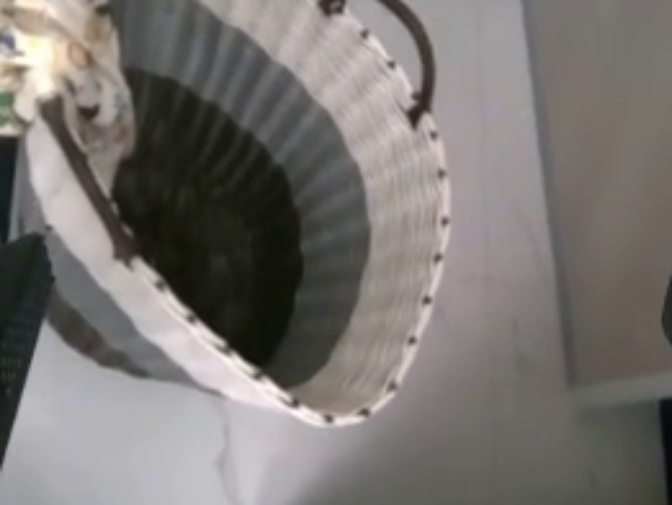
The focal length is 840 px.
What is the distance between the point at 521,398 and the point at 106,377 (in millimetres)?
663

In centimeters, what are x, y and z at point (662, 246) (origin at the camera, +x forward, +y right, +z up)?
(127.4, 49.3, 0.9)

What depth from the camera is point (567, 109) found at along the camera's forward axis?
145.9 cm

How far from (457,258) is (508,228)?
0.13 m

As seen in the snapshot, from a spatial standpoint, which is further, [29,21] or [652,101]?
[652,101]

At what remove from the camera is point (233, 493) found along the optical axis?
1076 mm

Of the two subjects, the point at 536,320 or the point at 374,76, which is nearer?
the point at 374,76

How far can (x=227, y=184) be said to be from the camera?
3.558 ft

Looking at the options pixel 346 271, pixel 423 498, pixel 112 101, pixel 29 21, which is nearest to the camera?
pixel 29 21

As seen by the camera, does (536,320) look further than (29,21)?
Yes

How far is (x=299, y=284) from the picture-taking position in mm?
995

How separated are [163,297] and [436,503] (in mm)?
729

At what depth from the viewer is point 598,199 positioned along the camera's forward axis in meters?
1.38

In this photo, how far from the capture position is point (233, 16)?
2.856 ft

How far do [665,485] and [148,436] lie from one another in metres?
0.92

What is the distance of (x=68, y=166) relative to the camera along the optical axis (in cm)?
63.0

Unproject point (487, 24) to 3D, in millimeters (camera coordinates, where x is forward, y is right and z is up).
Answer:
(1517, 272, 409)

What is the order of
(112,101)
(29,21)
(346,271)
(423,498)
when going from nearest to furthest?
(29,21)
(112,101)
(346,271)
(423,498)

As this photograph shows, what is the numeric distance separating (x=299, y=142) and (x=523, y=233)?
23.57 inches

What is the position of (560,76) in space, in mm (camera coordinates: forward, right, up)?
(1486, 393, 309)

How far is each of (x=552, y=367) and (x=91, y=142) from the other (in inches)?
35.37

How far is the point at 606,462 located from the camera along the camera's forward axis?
1.39 m

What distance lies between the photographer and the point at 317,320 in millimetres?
919
